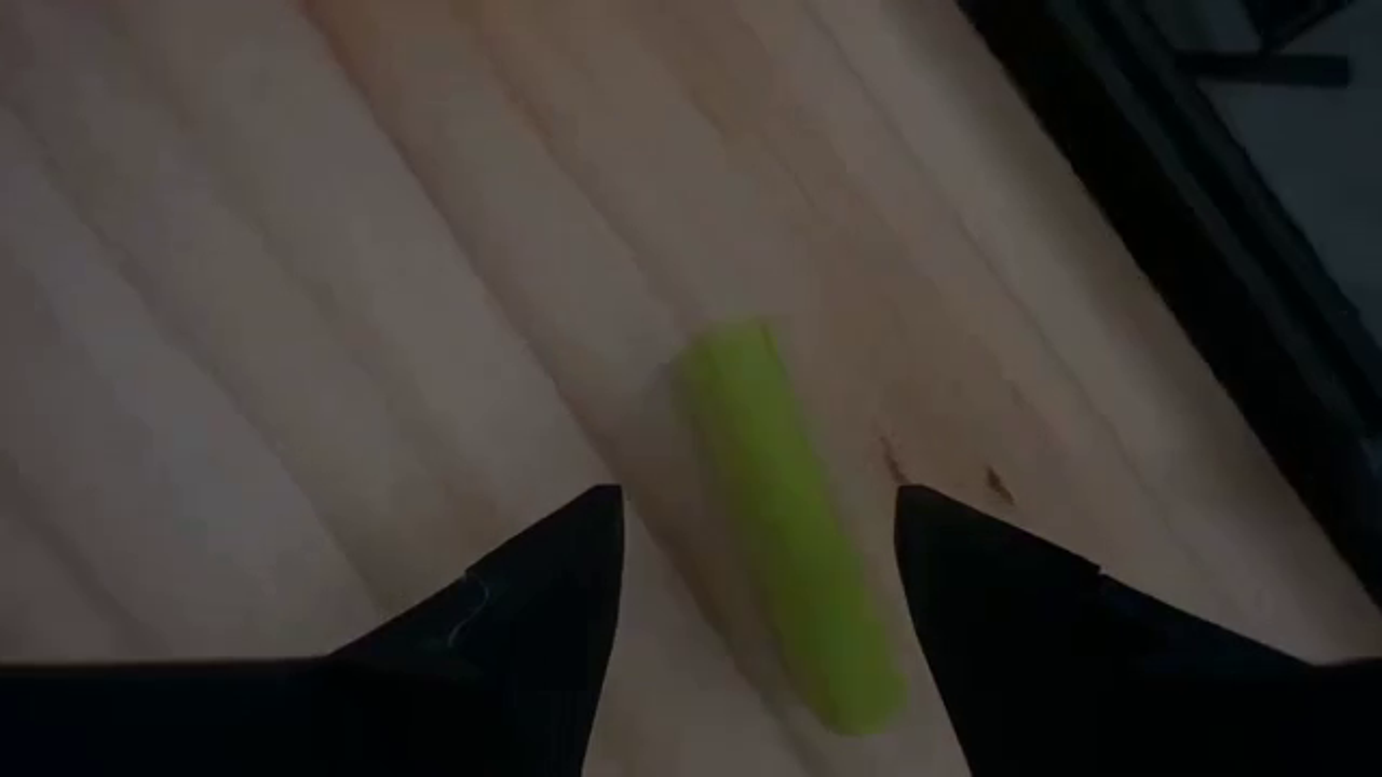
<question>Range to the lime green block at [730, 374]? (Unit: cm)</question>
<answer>14.2</answer>
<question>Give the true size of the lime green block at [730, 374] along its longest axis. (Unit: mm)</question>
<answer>89</answer>
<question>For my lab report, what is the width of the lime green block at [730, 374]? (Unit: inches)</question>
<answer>0.8</answer>
